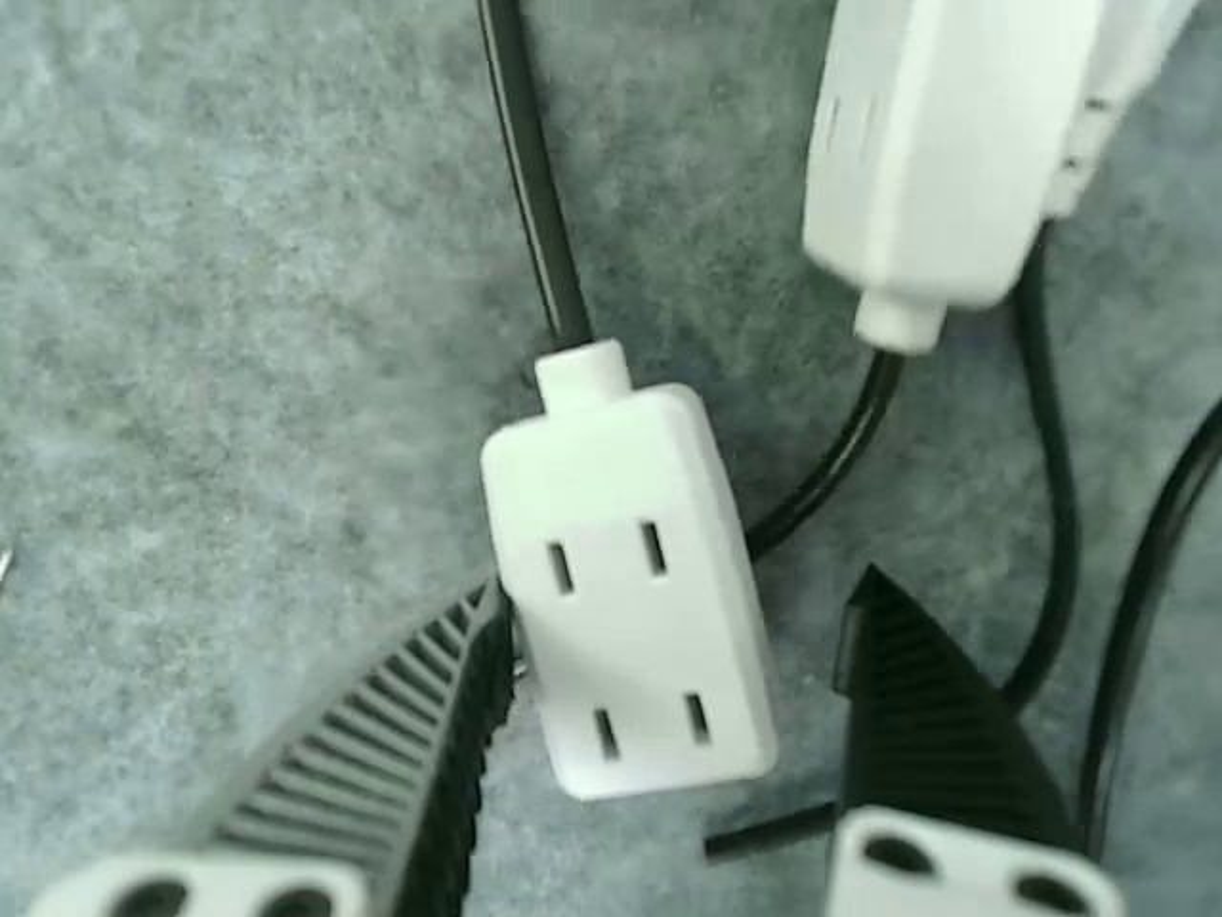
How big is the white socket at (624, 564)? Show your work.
True size ≈ 5.2 cm
Opposite edges: (569, 352), (682, 788)
Size in pixels = √((682 - 569)² + (788 - 352)²) = 450 px
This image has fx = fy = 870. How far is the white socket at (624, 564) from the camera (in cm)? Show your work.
Distance = focal length × true size / size in pixels = 870 × 5.2 / 450 = 10.1 cm
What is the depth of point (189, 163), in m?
0.106
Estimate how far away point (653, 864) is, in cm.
13.2
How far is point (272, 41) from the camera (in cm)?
10.2
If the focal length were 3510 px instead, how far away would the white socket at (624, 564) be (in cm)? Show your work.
Distance = focal length × true size / size in pixels = 3510 × 5.2 / 450 = 40.6 cm
